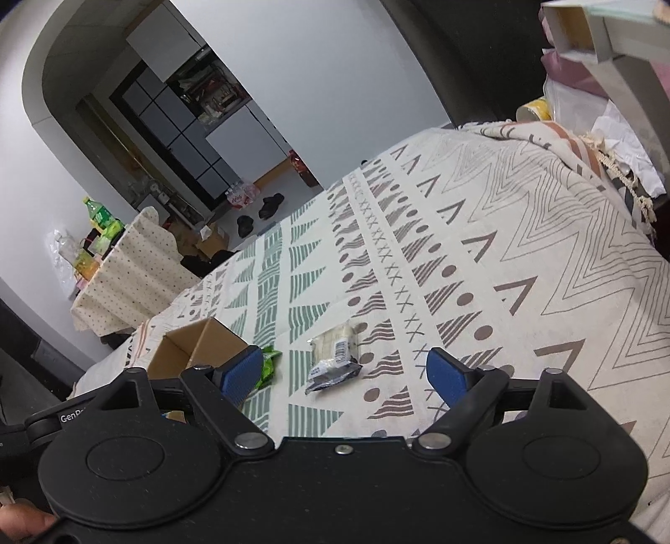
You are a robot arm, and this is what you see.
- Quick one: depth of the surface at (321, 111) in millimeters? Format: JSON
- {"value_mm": 1368}
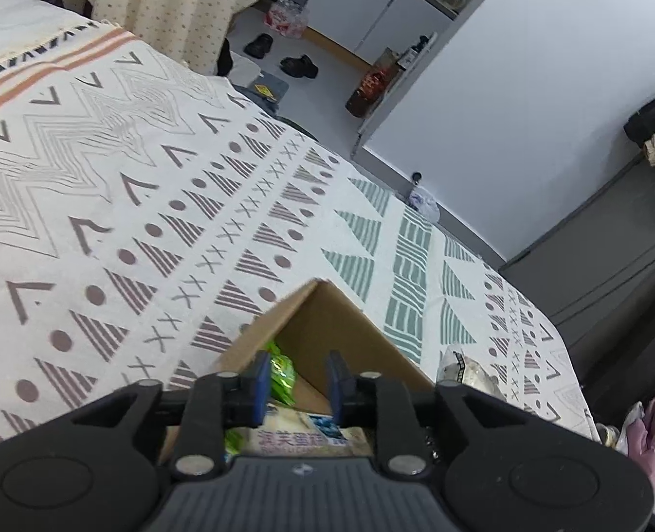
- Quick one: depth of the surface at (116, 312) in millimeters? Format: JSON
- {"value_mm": 236}
